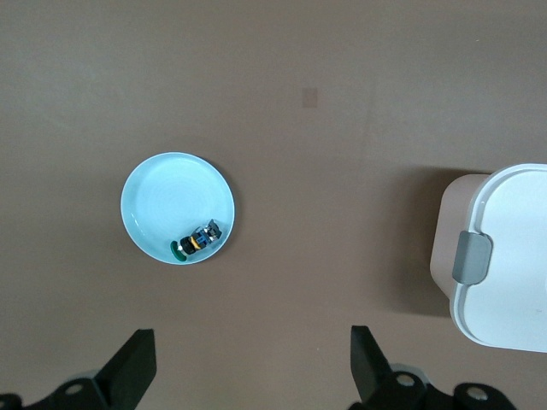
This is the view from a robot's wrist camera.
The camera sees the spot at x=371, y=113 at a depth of 0.51 m.
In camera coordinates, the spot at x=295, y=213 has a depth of 0.55 m.
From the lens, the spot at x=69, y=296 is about 0.58 m away.
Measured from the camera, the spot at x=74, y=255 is 0.57 m away.
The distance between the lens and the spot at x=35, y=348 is 0.60 m.
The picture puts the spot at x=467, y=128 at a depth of 0.51 m.
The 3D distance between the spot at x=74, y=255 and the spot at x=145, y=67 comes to 0.34 m.
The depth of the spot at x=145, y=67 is 0.51 m.
